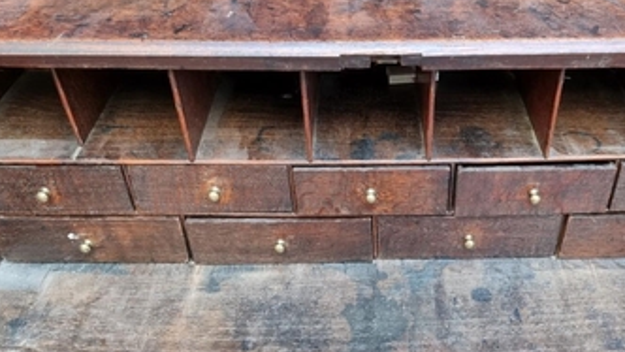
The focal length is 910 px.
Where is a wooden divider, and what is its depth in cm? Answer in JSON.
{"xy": [192, 102], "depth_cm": 89.5}
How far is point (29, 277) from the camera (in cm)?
99.8
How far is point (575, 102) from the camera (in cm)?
97.3
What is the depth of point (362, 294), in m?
0.97
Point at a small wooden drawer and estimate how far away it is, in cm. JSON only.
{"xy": [89, 238], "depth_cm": 98.5}
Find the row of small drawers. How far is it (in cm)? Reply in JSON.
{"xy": [371, 187], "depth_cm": 92.3}
